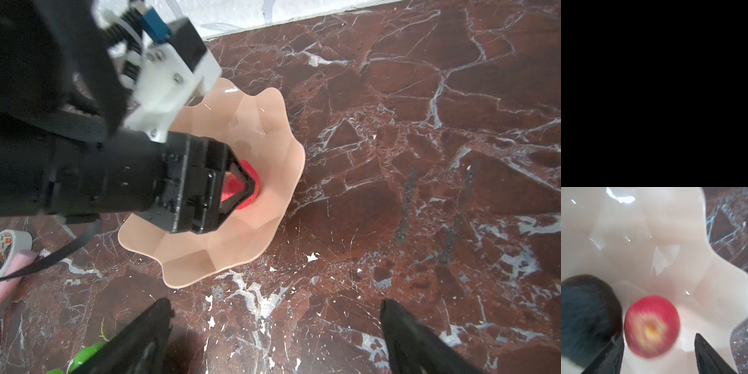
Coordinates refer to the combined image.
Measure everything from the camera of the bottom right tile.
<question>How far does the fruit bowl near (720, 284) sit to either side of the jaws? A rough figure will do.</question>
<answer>6 cm to the right.</answer>
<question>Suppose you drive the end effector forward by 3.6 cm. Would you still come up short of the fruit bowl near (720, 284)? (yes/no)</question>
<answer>No.</answer>
